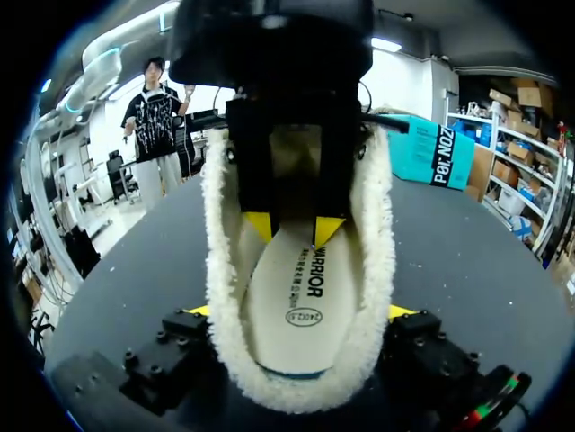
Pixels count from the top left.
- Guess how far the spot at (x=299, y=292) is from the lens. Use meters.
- 0.091 m
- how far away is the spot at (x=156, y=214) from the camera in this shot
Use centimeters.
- 22.8 cm
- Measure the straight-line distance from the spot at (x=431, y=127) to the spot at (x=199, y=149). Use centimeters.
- 265.7 cm
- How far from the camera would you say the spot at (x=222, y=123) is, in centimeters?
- 9.8 cm
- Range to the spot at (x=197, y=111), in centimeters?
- 241.0 cm
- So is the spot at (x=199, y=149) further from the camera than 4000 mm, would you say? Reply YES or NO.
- NO
